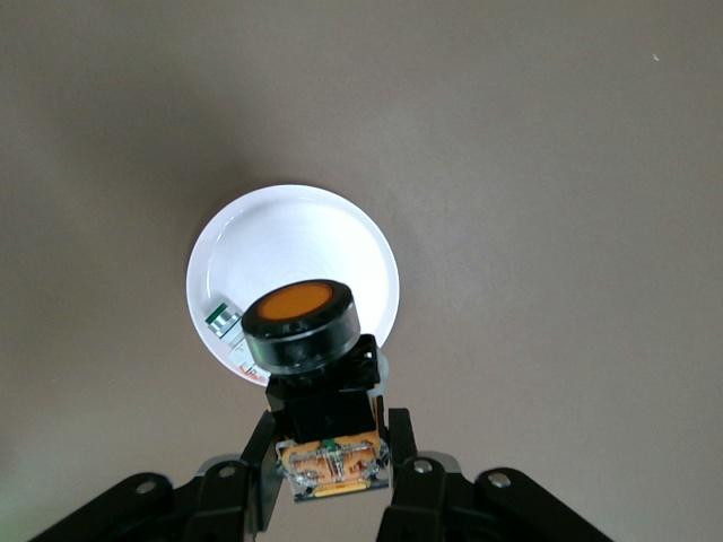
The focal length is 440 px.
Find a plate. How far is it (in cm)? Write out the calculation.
Location: (328, 232)
Opposite edges: (190, 311), (387, 244)
Apparent span = √((387 - 190)² + (311 - 244)²) = 208 px
Physical span ≈ 18.1 cm
Depth = focal length · physical span / apparent span = 440 · 18.1 / 208 = 38.3 cm
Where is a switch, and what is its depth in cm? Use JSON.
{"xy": [298, 328], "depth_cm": 12.3}
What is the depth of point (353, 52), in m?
0.36
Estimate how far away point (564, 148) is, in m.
0.38
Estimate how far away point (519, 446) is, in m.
0.44
